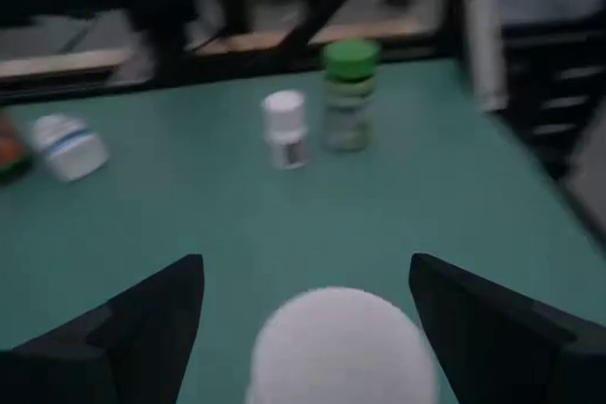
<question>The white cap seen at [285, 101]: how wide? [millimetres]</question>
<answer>Maybe 34 millimetres.</answer>
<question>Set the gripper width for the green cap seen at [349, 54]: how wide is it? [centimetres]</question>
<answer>Around 4.7 centimetres, I'd say.</answer>
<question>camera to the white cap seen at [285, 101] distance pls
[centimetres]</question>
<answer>Estimated at 32.9 centimetres.</answer>
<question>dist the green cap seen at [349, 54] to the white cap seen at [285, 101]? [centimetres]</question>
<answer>Just about 6.6 centimetres.</answer>
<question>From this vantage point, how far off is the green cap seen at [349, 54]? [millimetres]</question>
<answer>318 millimetres or so.</answer>
